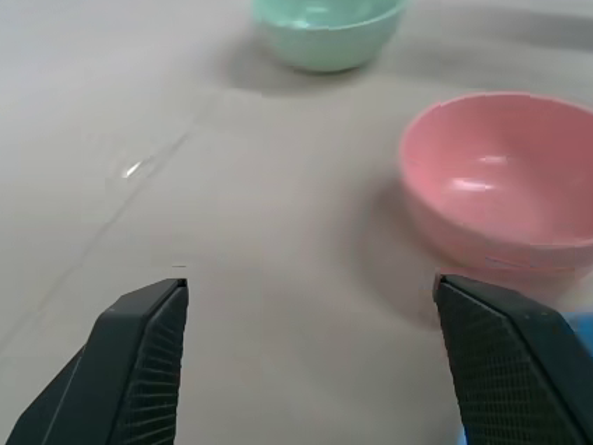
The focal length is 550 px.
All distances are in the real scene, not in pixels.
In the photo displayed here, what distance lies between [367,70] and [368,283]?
0.753 feet

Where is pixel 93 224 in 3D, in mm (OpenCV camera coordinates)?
(-132, 1, 350)

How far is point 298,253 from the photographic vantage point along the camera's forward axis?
1.057ft

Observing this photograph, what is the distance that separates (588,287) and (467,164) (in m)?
0.103

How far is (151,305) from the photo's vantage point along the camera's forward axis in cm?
8.1

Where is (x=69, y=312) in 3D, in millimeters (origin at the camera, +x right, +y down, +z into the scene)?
(-128, 51, 300)

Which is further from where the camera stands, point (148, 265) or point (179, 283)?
point (148, 265)

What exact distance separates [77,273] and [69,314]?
0.098 feet

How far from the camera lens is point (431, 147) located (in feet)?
1.123

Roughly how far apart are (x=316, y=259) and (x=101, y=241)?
0.135m

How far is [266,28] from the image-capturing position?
17.64 inches

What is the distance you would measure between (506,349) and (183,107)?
0.402 m

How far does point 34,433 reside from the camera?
0.196 ft

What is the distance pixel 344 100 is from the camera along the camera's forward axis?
43.8 cm

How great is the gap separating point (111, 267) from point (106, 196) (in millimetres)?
67

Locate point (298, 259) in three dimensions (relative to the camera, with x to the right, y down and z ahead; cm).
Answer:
(0.1, 2.2, 31.9)

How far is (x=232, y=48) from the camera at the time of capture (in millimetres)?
505

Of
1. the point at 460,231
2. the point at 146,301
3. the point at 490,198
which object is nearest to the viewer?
the point at 146,301

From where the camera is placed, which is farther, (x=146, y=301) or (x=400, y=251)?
(x=400, y=251)

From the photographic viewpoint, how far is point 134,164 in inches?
15.45

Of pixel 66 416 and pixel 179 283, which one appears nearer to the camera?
pixel 66 416

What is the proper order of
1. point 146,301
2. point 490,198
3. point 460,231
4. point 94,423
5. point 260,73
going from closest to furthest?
point 94,423
point 146,301
point 460,231
point 490,198
point 260,73

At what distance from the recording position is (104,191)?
373 millimetres
